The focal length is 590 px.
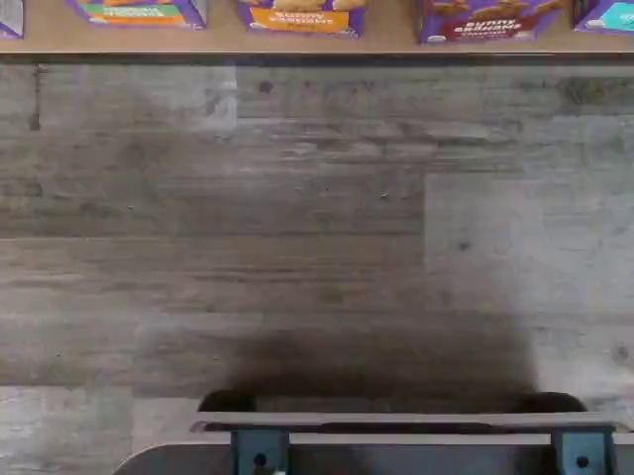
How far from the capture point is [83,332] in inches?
31.59

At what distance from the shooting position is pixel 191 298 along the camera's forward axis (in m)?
0.80

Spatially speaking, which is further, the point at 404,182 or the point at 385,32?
the point at 404,182

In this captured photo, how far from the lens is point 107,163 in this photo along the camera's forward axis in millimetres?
798

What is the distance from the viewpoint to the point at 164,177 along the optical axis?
79.7cm

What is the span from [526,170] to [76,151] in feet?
1.95

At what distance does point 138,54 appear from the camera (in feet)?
2.60

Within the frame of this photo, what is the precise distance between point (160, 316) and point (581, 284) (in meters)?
0.56

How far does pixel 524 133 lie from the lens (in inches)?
30.92

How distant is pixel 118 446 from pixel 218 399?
0.543 feet

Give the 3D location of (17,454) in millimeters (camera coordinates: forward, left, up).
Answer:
(807, 414, -277)

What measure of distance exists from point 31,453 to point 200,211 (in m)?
0.40

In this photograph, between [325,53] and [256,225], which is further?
[256,225]

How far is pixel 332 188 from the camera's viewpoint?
0.79 m

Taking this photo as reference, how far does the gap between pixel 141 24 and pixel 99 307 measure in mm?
365

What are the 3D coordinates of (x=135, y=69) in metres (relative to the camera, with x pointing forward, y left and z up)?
(0.795, 0.252, 0.236)

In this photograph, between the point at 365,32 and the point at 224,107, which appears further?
the point at 224,107

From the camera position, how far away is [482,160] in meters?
0.79

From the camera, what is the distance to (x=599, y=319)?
0.79m

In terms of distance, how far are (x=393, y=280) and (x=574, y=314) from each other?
0.784ft

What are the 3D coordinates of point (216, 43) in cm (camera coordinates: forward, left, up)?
(72.5, 13.2, 24.8)
